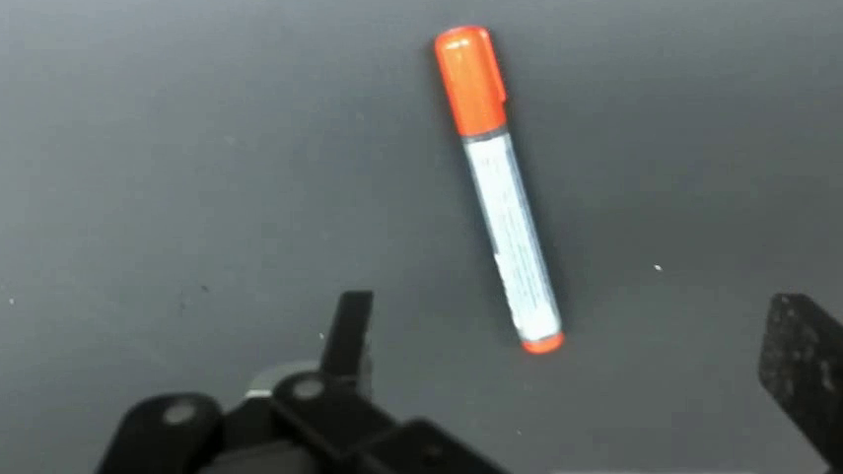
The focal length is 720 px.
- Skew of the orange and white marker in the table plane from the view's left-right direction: 73 deg
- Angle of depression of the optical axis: 69 deg
